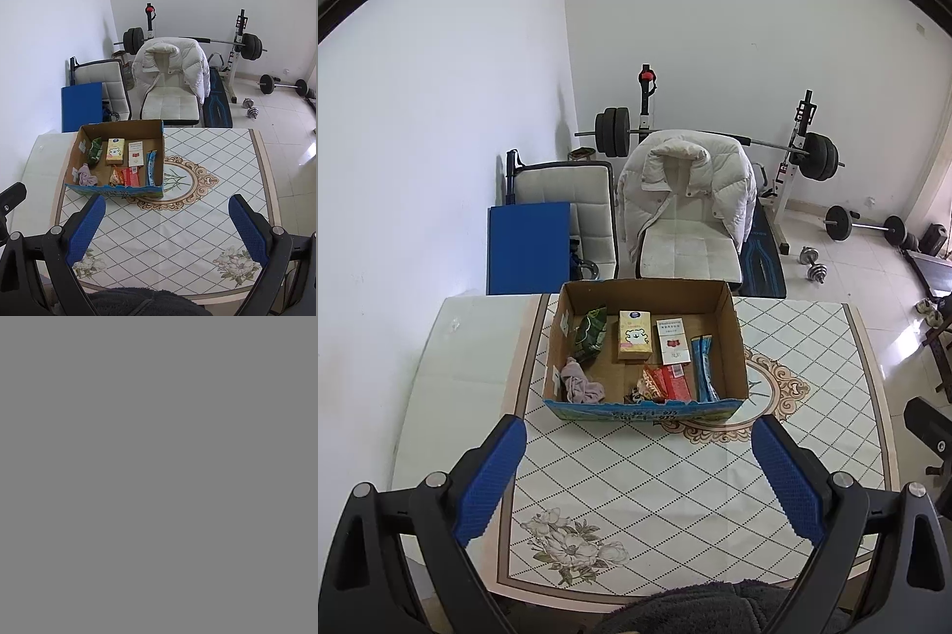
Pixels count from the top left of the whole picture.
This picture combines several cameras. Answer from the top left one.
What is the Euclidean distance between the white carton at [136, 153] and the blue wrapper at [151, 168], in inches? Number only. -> 3.6
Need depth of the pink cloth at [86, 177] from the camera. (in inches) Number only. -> 21.2
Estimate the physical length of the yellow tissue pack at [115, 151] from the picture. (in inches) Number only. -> 4.0
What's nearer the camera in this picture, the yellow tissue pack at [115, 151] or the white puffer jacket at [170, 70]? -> yellow tissue pack
